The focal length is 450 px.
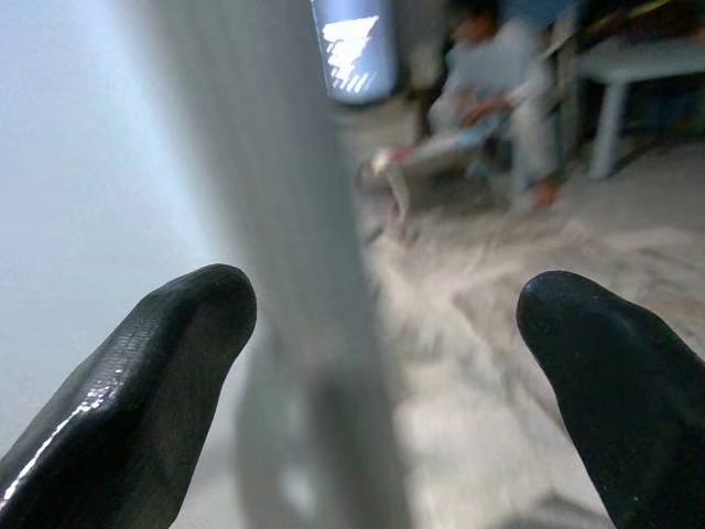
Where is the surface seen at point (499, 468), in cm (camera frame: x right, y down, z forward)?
(27.6, 40.1, 86.2)

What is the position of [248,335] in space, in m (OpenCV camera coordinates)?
(-0.025, 0.017, 0.105)

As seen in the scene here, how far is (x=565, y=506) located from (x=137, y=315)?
96.8 centimetres

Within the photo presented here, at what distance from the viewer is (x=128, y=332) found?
65 millimetres

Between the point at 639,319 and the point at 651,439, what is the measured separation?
18mm

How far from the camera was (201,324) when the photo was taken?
0.247 ft

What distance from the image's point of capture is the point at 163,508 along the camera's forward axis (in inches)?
2.53

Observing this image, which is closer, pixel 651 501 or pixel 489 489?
pixel 651 501

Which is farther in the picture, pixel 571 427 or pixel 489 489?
pixel 489 489

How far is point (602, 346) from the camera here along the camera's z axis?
75 millimetres

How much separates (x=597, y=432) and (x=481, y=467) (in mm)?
895

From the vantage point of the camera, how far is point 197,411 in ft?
0.255

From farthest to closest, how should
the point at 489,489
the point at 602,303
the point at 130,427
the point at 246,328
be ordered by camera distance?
the point at 489,489
the point at 246,328
the point at 602,303
the point at 130,427

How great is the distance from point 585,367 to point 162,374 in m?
0.070

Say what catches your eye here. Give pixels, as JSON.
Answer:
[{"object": "person", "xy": [485, 66]}]

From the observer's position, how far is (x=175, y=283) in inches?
3.25

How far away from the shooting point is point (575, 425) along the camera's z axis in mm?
83

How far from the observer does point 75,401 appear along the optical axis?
5.6 cm
